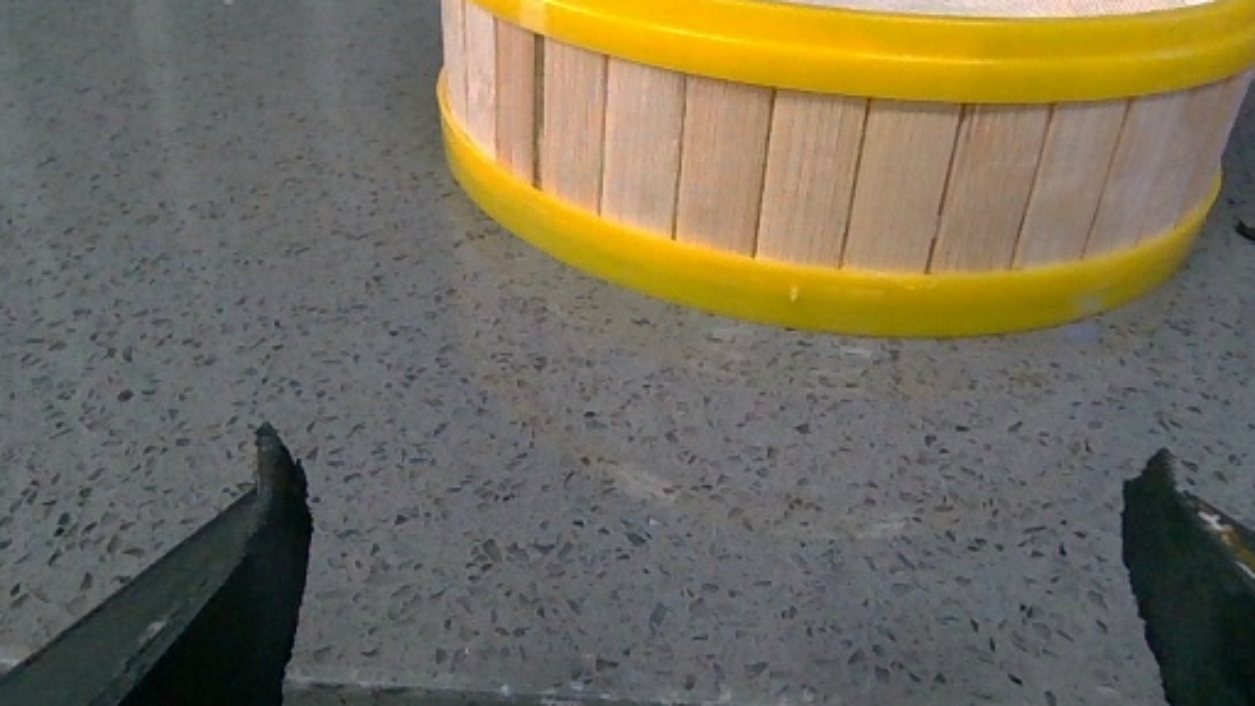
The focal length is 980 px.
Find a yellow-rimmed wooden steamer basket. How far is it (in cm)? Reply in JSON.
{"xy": [770, 160], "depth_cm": 19.5}
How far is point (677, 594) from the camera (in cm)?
15.1
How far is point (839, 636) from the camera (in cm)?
14.5
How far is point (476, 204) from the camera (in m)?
0.255
